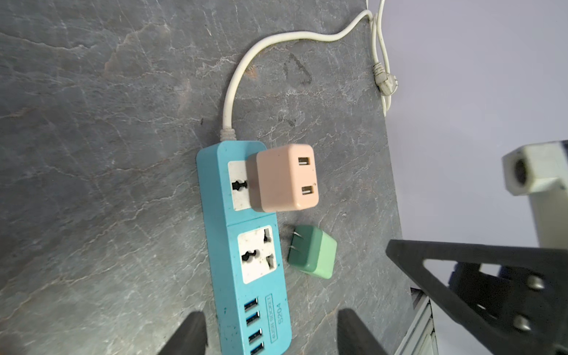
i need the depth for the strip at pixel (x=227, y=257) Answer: About 0.169 m.
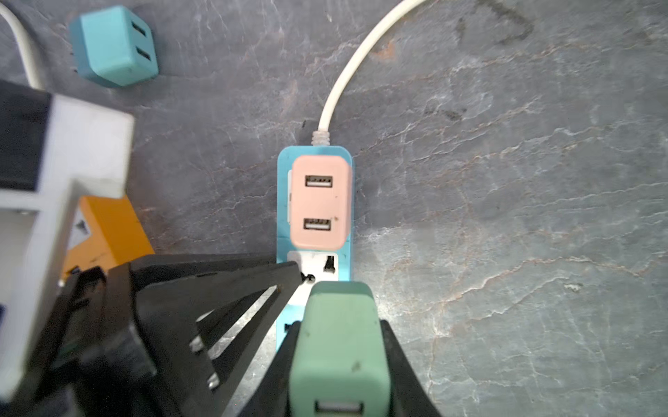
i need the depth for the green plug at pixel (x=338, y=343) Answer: About 0.064 m.
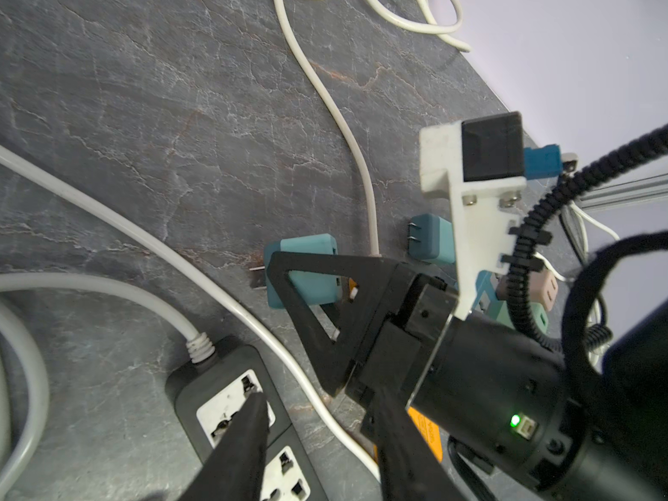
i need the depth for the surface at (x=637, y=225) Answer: About 0.648 m.
